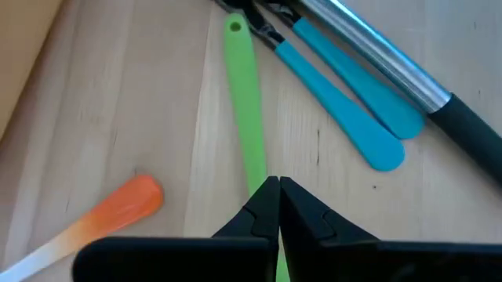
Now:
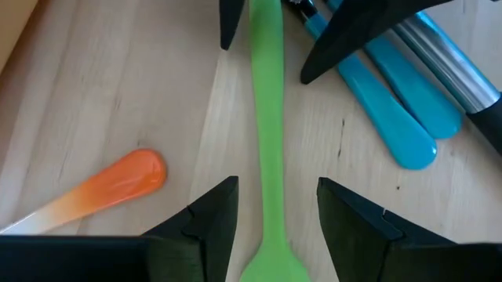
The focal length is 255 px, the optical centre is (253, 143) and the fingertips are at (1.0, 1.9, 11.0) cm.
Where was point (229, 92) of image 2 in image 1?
[213, 116]
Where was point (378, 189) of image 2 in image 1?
[357, 191]
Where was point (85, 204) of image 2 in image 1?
[92, 232]
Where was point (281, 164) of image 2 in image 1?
[265, 176]
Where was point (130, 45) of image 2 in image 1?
[121, 82]
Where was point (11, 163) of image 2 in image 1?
[22, 200]
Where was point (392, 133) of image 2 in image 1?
[363, 138]
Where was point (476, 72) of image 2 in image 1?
[428, 78]
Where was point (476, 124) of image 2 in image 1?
[436, 123]
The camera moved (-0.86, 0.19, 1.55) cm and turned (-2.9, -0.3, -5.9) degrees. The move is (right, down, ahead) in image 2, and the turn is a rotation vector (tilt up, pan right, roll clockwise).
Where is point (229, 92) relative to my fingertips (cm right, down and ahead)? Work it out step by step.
In image 1: (213, 116)
Lens distortion: small
Without the rotation = (213, 116) rotated by (2.9, 0.3, 5.9) degrees = (218, 99)
Disparity in x = 218 - 229 = -11 px
Pixels from centre = 218 - 253 = -35 px
Depth = (focal length * move right - pixels from centre * move ahead) / disparity = (255 * (-0.86) - (-35) * 1.55) / (-11) = (-219.3 - (-54.25)) / (-11) = -165.05 / (-11) = 15.0 cm
Right of the camera = (x - centre x) * depth / focal length = (229 - 253) * 15.0 / 255 = -1.4 cm
Down from the camera = (y - centre y) * depth / focal length = (92 - 143) * 15.0 / 255 = -3.0 cm
Offset = (right, down, depth) - fingertips = (-1.4, -3.0, 15.0) - (1.0, 1.9, 11.0) = (-2.4, -4.9, 4.0) cm
Is that point where the fingertips would close? no
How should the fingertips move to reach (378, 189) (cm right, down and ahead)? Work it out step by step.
In image 1: (357, 191)
Lens distortion: small
Without the rotation = (357, 191) rotated by (2.9, 0.3, 5.9) degrees = (353, 188)
Disparity in x = 353 - 378 = -25 px
Pixels from centre = 353 - 253 = 100 px
Depth = (focal length * move right - pixels from centre * move ahead) / disparity = (255 * (-0.86) - 100 * 1.55) / (-25) = (-219.3 - 155) / (-25) = -374.3 / (-25) = 15.0 cm
Right of the camera = (x - centre x) * depth / focal length = (378 - 253) * 15.0 / 255 = 7.4 cm
Down from the camera = (y - centre y) * depth / focal length = (189 - 143) * 15.0 / 255 = 2.7 cm
Offset = (right, down, depth) - fingertips = (7.4, 2.7, 15.0) - (1.0, 1.9, 11.0) = (6.4, 0.8, 4.0) cm
Is that point where the fingertips would close? no
